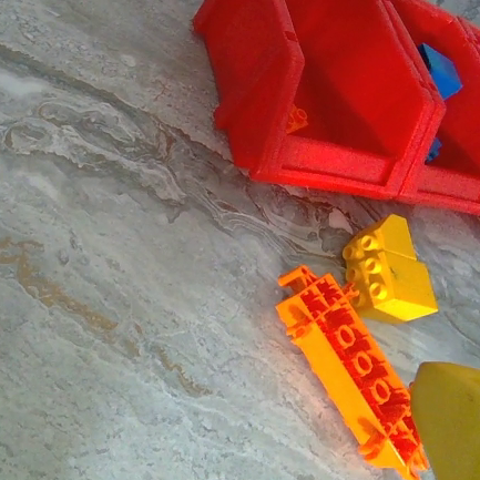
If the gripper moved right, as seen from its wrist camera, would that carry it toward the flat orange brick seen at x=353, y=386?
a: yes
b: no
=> a
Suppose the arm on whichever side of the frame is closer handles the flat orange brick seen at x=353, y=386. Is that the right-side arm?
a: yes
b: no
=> a
